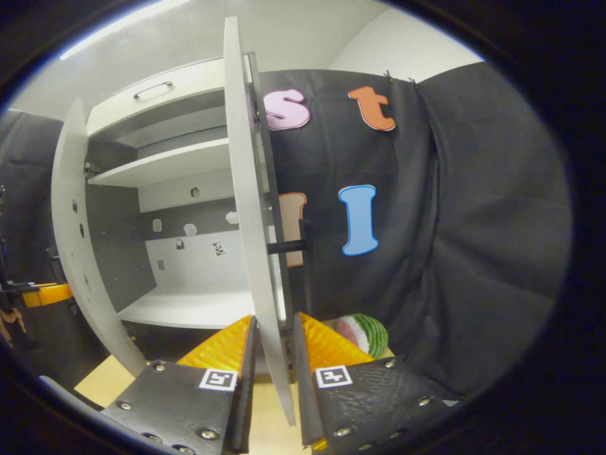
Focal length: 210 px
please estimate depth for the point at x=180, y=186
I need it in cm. 56.9cm
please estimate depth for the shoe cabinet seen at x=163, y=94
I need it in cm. 29.8cm
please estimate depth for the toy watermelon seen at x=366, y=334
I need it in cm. 55.3cm
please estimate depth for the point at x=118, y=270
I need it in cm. 40.4cm
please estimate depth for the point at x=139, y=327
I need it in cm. 40.0cm
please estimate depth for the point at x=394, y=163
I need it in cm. 64.9cm
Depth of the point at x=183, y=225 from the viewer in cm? 58.8cm
